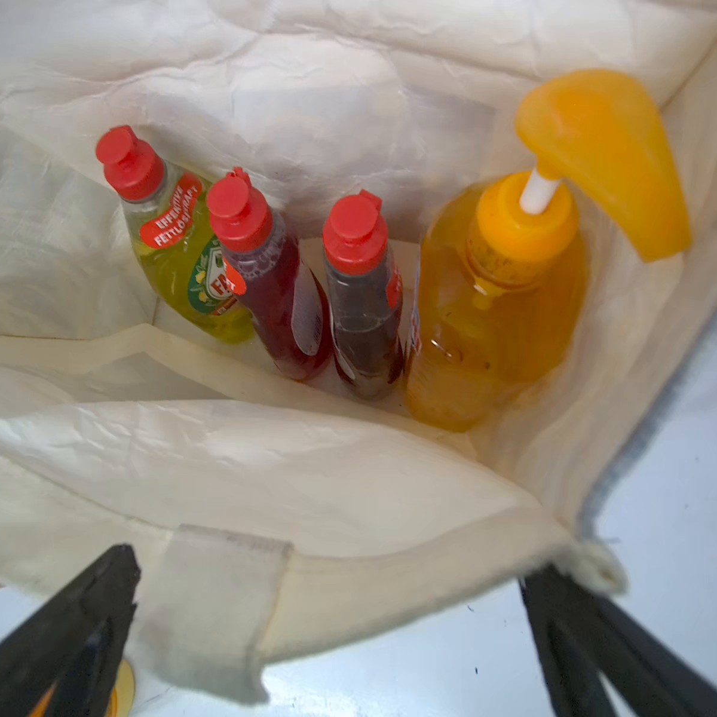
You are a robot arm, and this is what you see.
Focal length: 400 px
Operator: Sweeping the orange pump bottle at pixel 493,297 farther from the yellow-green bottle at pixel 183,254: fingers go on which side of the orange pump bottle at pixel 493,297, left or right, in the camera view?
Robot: left
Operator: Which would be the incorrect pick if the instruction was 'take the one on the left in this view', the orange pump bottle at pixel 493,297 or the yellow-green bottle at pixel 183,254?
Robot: the orange pump bottle
